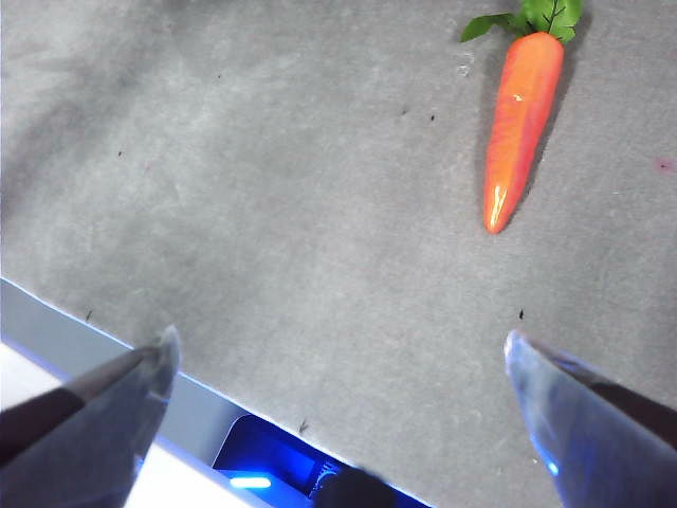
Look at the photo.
pixel of the carrot ... [519, 126]
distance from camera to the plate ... Plate not visible
